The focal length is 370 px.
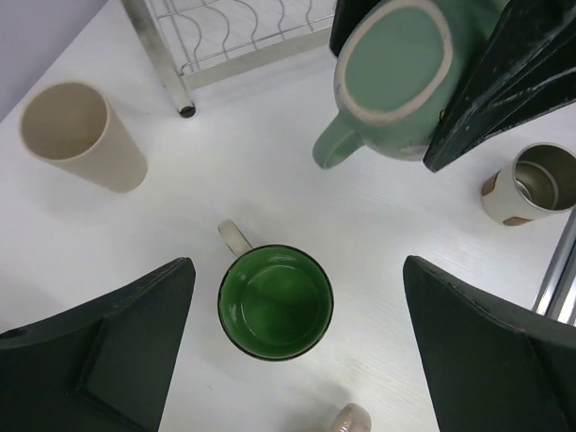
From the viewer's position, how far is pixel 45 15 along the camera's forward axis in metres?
0.488

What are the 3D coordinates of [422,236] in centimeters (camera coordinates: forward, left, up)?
(44.3, -16.3, -2.5)

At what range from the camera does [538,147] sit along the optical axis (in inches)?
15.16

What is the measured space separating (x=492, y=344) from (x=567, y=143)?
521 millimetres

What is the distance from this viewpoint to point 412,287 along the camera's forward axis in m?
0.135

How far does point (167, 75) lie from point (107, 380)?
1.300 ft

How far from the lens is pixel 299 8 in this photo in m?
0.476

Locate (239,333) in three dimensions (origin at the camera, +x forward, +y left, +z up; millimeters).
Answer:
(342, 45, -110)

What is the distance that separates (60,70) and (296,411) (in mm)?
543

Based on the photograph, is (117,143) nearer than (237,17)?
Yes

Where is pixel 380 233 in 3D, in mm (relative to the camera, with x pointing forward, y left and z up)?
(445, -113, -22)

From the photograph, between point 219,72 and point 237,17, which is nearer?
point 219,72

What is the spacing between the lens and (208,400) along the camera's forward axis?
0.402m

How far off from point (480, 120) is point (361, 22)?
6.2 cm

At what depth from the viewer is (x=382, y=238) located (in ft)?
1.455

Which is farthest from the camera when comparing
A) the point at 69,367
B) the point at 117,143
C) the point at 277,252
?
the point at 117,143

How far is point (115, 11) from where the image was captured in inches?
21.27

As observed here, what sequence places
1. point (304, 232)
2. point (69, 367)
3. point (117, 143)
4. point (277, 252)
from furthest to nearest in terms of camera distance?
point (304, 232) → point (117, 143) → point (277, 252) → point (69, 367)

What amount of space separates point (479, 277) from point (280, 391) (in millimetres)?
265

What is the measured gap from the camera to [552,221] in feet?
1.456

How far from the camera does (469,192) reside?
0.456 m

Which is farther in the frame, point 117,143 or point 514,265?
point 514,265

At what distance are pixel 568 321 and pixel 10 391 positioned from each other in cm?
52.0
